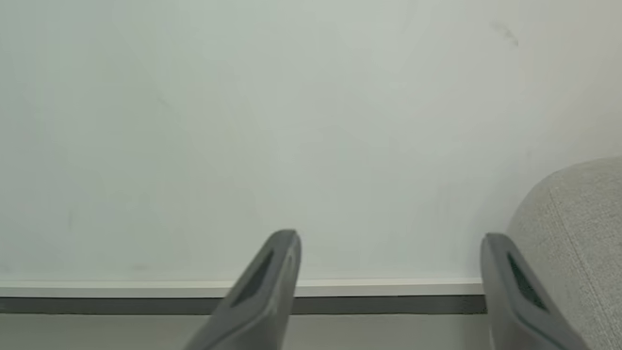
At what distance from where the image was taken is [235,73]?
1.957 feet

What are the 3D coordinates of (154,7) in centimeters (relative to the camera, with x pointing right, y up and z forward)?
(-17.8, 19.1, 57.9)

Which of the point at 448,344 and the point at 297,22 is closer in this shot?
the point at 297,22

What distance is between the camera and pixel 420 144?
586 mm

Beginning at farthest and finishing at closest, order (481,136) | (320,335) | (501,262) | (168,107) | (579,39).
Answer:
(320,335)
(168,107)
(481,136)
(579,39)
(501,262)

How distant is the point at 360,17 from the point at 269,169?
0.238 m

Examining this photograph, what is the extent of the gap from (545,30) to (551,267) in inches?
11.55

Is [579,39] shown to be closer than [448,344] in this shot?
Yes

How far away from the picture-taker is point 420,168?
23.72 inches

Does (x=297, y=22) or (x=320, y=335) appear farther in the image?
(x=320, y=335)

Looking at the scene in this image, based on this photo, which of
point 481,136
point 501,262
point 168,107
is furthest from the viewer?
point 168,107

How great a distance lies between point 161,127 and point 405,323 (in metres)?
0.458

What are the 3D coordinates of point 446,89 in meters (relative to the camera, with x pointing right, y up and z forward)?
(0.162, 0.105, 0.547)

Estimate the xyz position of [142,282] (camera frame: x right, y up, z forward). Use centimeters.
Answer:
(-27.7, -18.1, 79.8)

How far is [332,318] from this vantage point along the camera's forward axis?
2.447 feet

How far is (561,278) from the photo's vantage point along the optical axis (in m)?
0.315

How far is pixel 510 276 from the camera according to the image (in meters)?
0.081

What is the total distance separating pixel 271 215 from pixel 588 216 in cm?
44.9

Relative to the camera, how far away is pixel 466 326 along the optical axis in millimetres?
678

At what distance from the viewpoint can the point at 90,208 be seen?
0.743 m

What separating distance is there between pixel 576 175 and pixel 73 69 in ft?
1.997

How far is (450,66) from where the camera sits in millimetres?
533

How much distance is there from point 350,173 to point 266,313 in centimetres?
54.9
